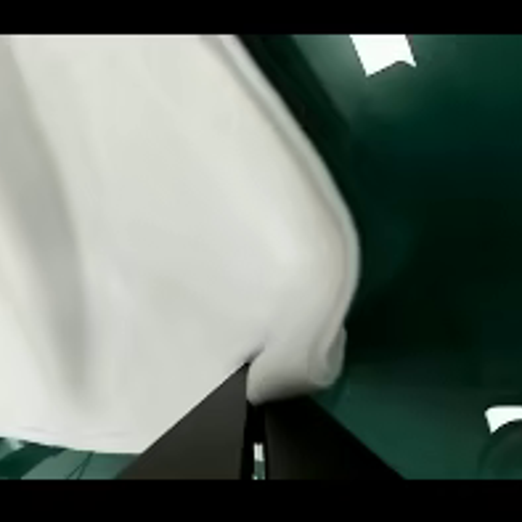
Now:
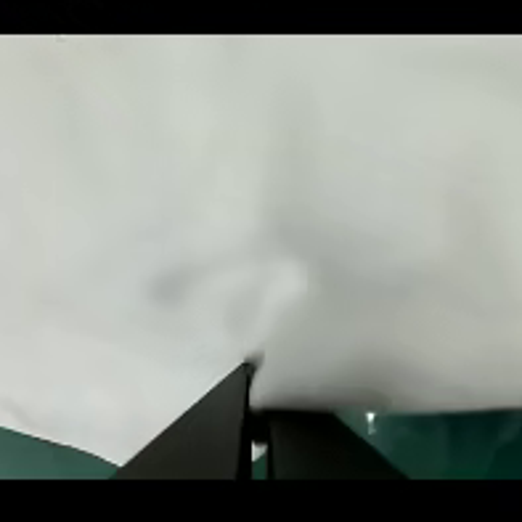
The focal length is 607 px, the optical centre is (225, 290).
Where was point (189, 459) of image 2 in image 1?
on the gripper
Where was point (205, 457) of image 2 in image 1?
on the gripper
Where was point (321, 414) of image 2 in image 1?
on the gripper
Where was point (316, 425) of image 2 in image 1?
on the gripper
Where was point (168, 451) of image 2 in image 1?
on the gripper
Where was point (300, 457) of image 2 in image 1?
on the gripper
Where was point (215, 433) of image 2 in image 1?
on the gripper
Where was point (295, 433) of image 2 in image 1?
on the gripper
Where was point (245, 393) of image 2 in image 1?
on the gripper
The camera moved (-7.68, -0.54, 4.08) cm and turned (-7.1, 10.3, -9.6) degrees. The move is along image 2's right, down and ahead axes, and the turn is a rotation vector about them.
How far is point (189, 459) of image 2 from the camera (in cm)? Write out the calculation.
Same point in image 1: it moves with the camera, so can't triangulate
Depth ≈ 11.0 cm
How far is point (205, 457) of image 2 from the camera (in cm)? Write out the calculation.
Same point in image 1: it moves with the camera, so can't triangulate
Depth ≈ 11.1 cm
